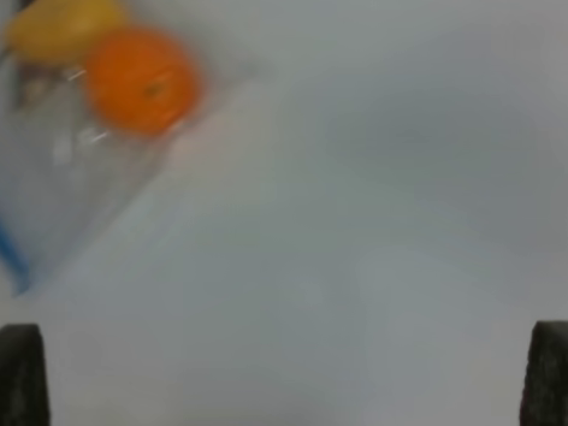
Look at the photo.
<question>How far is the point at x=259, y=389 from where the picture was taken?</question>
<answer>40.5 centimeters</answer>
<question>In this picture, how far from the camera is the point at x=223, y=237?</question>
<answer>45.6 centimeters</answer>
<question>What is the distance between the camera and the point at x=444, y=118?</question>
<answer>44.8 centimeters</answer>
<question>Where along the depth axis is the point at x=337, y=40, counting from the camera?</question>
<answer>50.4 centimeters</answer>
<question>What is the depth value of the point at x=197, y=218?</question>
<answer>46.9 centimeters</answer>
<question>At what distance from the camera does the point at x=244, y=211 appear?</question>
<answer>46.0 centimeters</answer>
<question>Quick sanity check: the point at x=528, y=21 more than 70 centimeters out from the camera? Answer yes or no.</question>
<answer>No</answer>
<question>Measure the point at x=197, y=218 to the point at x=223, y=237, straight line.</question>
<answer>2.4 centimeters</answer>
